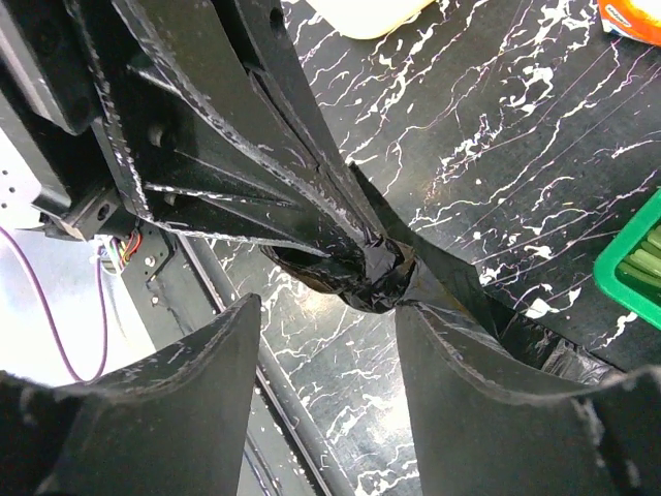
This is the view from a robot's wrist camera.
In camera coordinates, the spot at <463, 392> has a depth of 8cm.
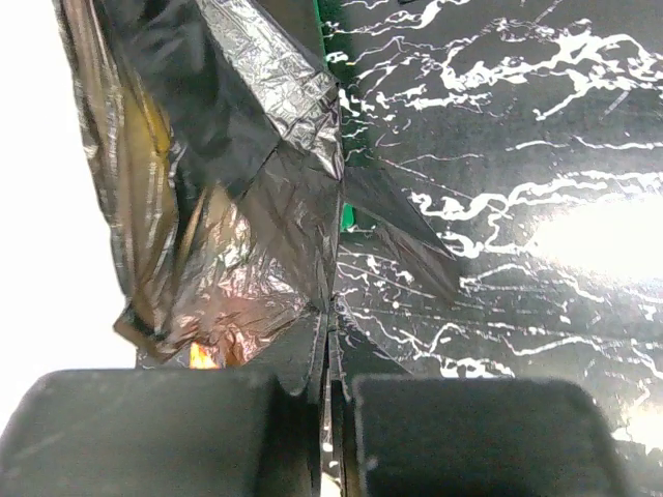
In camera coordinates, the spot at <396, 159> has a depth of 46cm.
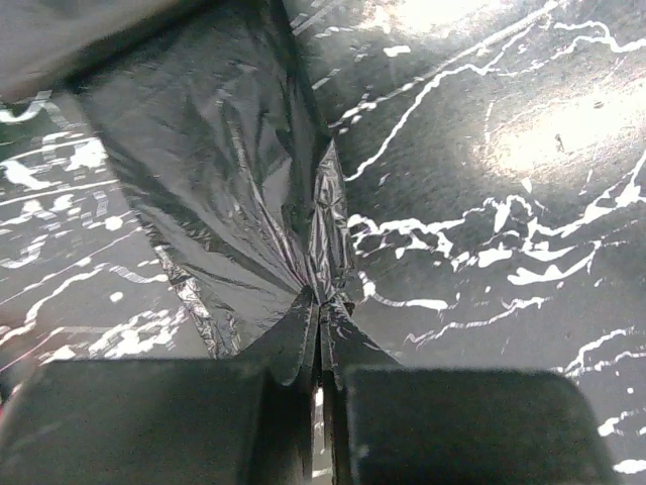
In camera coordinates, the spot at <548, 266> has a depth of 18cm.
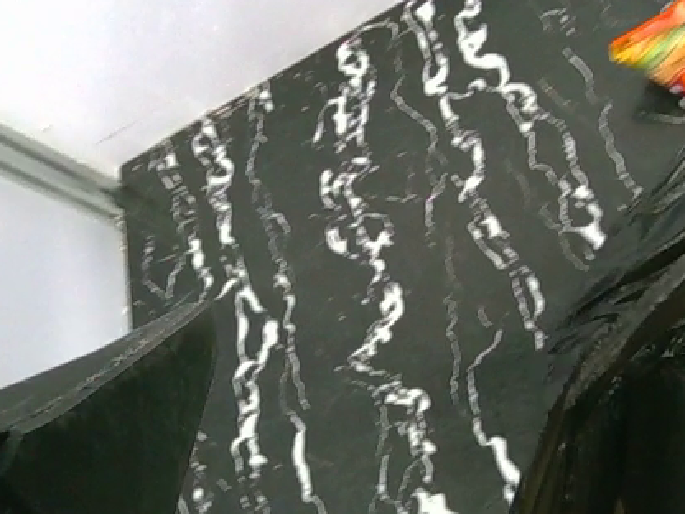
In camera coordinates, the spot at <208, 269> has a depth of 57cm.
